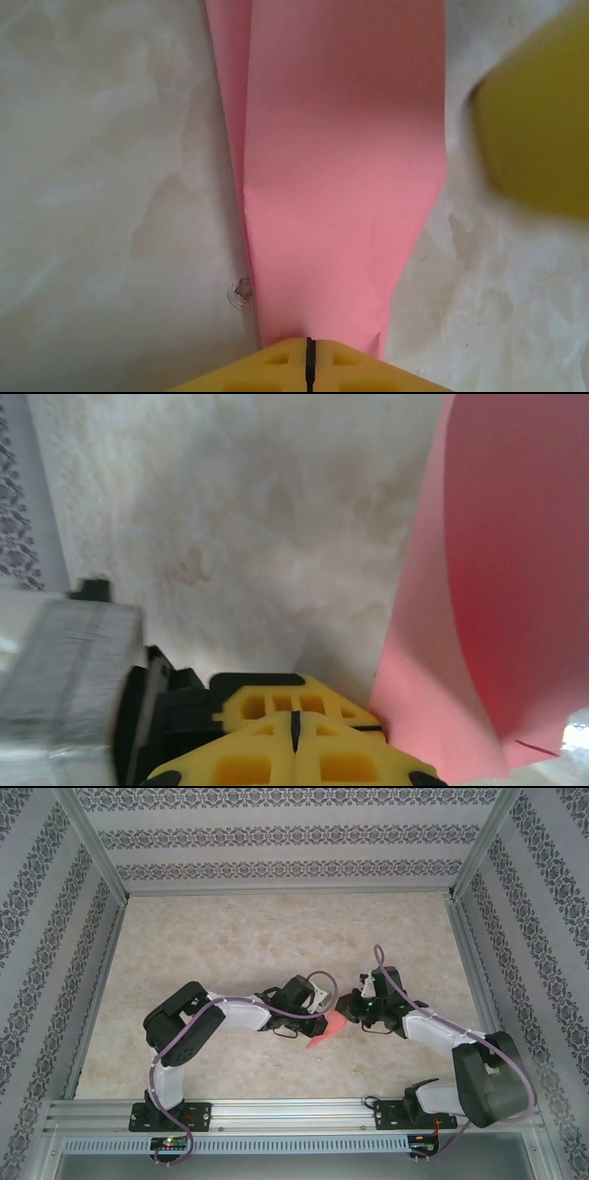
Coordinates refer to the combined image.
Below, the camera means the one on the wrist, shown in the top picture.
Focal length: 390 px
- whats the distance gripper tips -> the strip located at 338,177
Measure in m.
- 0.047 metres
